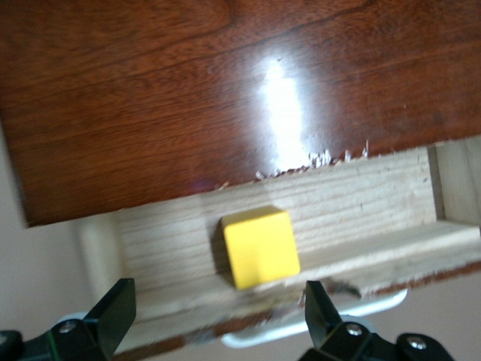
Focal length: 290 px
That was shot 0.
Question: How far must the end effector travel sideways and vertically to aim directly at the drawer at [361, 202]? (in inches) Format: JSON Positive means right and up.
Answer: {"right_in": 4.9, "up_in": 1.1}

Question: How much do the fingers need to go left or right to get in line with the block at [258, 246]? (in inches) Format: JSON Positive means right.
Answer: {"right_in": 0.9}

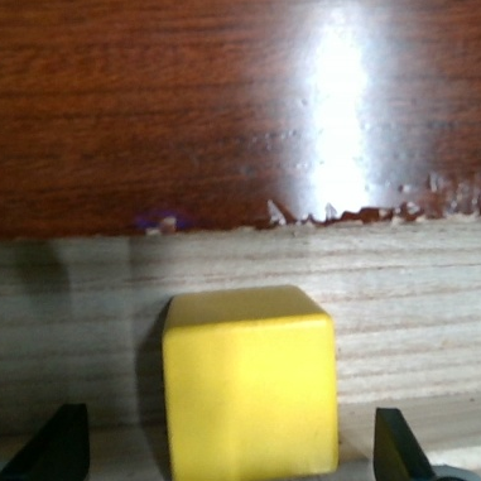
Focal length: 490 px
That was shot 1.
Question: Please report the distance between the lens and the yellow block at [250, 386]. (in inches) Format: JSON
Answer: {"answer_in": 5.6}

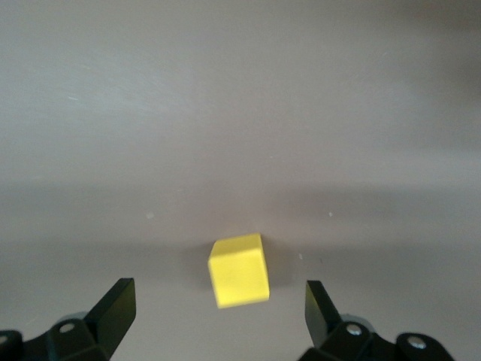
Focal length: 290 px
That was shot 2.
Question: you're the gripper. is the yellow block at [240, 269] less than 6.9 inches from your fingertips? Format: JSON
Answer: {"answer": true}

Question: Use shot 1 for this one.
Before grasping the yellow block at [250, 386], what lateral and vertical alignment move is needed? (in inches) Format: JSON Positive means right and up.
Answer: {"right_in": 0.2, "up_in": 0.8}

